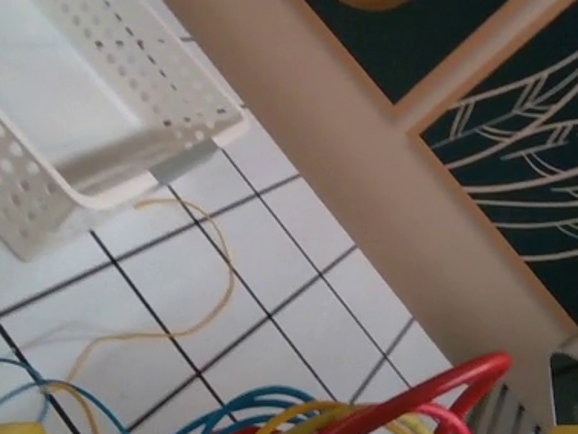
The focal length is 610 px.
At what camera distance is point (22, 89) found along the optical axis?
0.47 metres

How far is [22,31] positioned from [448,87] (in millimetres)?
416

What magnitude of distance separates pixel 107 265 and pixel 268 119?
0.37 m

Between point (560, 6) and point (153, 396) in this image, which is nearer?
point (153, 396)

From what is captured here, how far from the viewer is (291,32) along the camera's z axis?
2.317ft

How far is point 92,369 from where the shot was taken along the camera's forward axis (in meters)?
0.37

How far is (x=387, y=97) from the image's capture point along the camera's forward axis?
0.68m

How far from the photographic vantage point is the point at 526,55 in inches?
23.66

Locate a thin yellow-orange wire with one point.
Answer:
(220, 306)

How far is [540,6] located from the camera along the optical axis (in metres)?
0.58

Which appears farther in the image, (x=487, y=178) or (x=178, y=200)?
(x=487, y=178)

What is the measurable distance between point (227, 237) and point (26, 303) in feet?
0.65

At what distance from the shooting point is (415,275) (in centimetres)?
71.5

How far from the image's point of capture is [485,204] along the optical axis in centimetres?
65.8

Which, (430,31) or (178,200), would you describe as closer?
(178,200)

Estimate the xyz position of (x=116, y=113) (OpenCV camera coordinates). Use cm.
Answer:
(-14.9, -8.9, 52.5)

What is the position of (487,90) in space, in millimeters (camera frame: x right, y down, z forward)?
(204, -130, 627)

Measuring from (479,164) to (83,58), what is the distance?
0.41m
